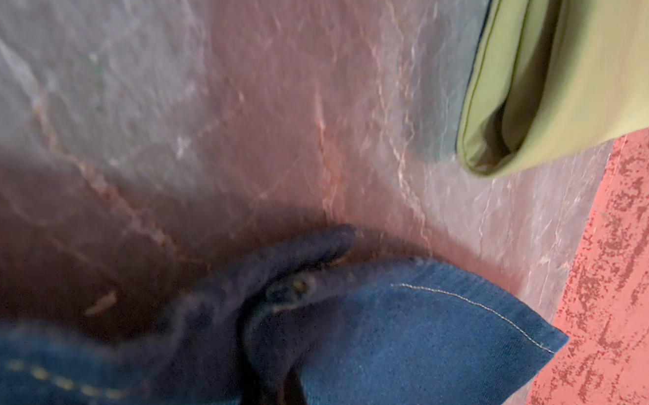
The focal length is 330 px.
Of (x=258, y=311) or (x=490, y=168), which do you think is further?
(x=490, y=168)

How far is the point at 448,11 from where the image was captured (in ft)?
0.36

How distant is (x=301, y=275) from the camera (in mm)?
93

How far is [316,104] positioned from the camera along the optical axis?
8.5 cm

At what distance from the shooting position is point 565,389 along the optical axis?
1.506ft

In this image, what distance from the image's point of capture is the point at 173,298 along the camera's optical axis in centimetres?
7.4

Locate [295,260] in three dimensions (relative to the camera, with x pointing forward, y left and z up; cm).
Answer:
(9.1, 0.9, -1.5)

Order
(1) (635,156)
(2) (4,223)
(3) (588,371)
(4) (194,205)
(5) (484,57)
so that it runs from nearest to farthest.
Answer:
(2) (4,223) → (4) (194,205) → (5) (484,57) → (1) (635,156) → (3) (588,371)

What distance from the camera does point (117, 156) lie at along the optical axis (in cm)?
5.7

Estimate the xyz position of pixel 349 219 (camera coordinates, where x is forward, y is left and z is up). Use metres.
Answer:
(0.110, -0.007, -0.005)

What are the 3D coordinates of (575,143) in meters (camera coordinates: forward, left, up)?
(0.143, -0.094, 0.022)

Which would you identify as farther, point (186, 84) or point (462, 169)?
point (462, 169)

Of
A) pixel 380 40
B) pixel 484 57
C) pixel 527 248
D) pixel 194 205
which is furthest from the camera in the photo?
pixel 527 248

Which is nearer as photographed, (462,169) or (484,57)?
(484,57)

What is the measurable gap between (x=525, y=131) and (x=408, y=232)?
0.05 meters

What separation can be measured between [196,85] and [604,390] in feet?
1.75

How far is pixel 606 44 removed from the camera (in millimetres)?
120

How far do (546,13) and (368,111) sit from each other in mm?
68

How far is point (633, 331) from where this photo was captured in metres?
0.38

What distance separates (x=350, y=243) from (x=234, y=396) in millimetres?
53

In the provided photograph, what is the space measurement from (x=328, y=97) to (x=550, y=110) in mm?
76

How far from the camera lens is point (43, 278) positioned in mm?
55

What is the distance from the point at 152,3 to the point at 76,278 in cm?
5.1
